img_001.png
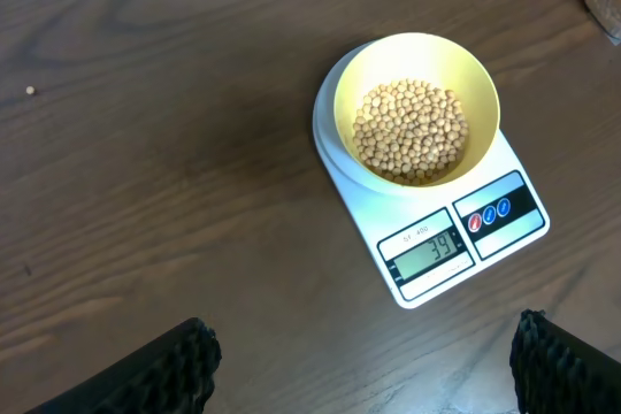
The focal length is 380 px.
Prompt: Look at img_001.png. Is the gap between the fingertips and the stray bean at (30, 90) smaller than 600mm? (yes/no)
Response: yes

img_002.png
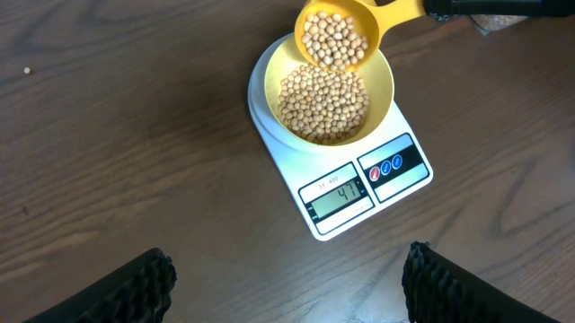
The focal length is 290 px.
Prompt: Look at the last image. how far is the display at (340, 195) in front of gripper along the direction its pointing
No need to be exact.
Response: approximately 194mm

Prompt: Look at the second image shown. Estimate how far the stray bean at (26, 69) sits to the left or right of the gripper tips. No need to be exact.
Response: left: 312mm

